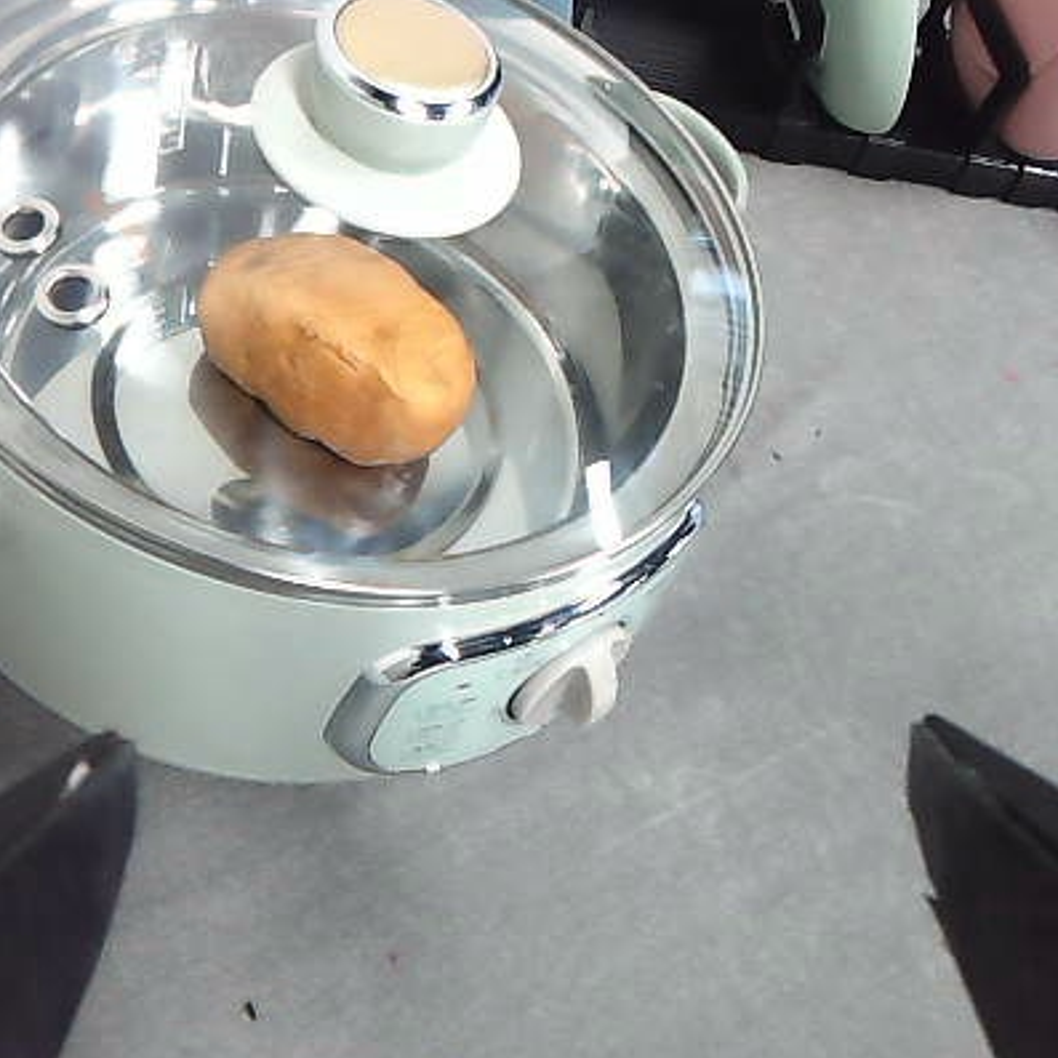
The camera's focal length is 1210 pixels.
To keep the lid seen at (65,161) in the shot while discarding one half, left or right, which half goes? Right
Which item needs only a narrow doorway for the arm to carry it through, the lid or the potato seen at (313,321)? The potato
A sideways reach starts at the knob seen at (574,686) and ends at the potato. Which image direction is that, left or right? Left
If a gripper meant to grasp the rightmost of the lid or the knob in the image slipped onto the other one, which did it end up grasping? The lid
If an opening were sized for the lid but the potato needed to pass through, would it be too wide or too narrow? Too wide
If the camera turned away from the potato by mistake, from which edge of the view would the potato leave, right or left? Left
